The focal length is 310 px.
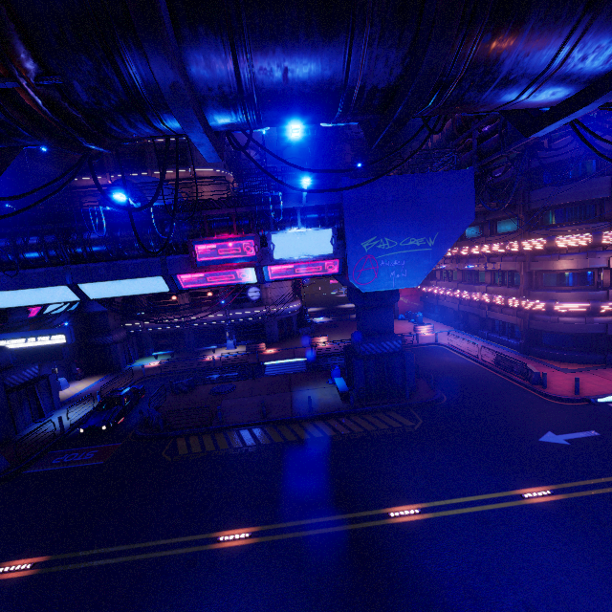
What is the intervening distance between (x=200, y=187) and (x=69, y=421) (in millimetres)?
28357

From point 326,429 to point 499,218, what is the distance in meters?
24.5

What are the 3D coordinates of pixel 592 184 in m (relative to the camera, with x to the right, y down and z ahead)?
(19.41, -8.26, 20.73)

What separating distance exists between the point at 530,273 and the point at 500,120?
13.8 meters

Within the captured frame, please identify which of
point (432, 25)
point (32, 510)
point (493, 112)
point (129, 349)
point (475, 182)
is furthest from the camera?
point (129, 349)

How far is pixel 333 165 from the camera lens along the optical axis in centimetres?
4350

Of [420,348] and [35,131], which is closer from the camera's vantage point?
[35,131]

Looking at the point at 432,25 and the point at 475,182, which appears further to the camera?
the point at 475,182

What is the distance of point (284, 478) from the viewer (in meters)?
13.7

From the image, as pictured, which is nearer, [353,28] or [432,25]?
[432,25]

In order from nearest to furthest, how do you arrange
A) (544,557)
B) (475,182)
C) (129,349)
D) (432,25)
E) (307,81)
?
(432,25) → (307,81) → (544,557) → (475,182) → (129,349)

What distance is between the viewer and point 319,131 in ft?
93.8

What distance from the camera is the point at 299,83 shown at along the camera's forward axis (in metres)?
2.05

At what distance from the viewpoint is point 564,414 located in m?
16.6

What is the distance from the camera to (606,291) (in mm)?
21406

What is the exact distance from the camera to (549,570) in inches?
348

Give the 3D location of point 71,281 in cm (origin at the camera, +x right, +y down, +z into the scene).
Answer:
(-1250, -130, 1630)

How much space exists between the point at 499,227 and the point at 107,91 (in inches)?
1303

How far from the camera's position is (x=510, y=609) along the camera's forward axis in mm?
7977

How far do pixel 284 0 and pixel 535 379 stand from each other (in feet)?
80.4

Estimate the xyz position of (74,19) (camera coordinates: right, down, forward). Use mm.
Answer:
(-1246, -1538, 1644)

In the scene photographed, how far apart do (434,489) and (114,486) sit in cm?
1435

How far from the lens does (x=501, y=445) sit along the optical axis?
575 inches
